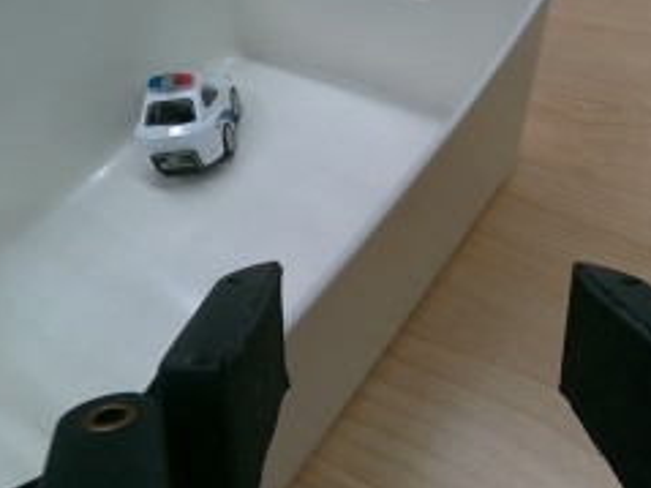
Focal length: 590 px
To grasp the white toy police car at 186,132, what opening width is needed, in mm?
45 millimetres
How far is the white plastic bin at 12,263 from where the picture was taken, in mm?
271 millimetres
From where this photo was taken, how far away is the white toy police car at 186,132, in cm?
26.4 centimetres
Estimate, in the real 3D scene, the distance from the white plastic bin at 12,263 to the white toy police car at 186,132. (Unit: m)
0.102 metres
